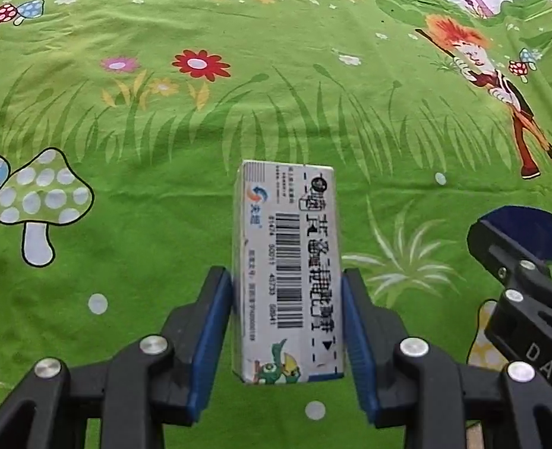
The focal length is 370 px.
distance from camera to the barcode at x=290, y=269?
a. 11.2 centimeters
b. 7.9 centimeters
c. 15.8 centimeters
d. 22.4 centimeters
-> a.
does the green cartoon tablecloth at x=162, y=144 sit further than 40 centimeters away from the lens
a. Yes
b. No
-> b.
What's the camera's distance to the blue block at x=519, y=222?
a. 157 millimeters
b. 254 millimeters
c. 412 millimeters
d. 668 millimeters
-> a.
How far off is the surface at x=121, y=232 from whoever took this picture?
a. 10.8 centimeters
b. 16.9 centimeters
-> b.
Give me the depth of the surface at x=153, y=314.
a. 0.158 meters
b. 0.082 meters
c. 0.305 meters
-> a.
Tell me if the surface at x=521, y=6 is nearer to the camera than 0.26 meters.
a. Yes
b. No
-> b.
